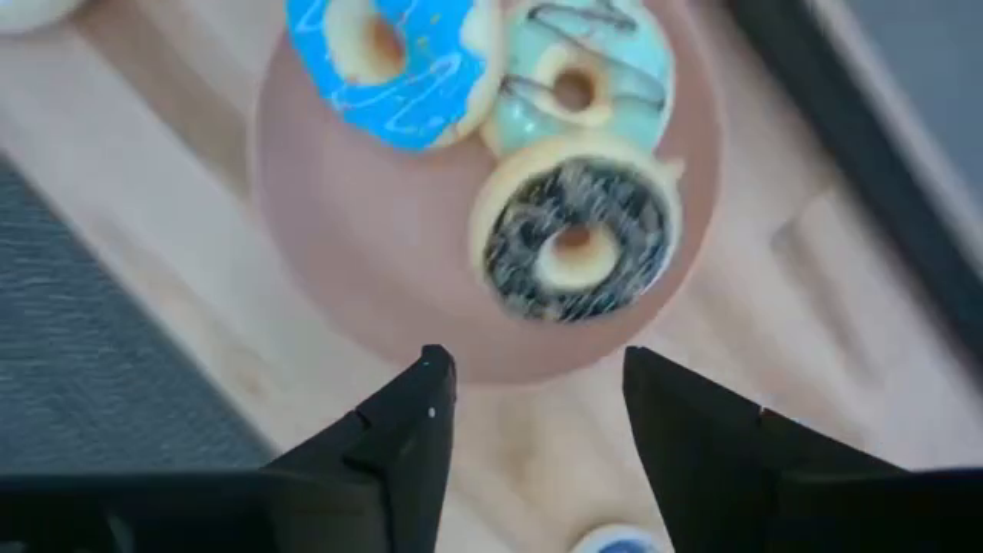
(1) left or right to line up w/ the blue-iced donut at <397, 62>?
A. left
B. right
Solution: A
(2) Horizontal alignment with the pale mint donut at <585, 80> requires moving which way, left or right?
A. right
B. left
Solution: A
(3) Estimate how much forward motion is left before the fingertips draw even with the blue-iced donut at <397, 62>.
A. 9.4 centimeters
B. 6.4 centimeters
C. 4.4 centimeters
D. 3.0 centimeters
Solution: A
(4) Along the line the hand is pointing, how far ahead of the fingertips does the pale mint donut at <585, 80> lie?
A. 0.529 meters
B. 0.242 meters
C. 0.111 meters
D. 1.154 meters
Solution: C
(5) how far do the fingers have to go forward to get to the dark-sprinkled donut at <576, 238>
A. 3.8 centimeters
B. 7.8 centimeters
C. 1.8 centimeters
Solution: B
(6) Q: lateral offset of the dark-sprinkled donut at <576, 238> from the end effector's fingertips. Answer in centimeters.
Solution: 1.9 centimeters right
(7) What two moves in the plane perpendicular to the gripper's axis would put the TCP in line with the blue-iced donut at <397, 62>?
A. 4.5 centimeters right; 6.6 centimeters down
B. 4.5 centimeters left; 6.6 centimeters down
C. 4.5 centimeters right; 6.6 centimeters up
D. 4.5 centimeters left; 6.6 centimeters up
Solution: D
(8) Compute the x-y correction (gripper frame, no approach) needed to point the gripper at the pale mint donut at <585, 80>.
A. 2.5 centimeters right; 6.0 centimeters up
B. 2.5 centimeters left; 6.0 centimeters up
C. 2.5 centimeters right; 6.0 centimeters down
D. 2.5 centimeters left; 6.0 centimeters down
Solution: A
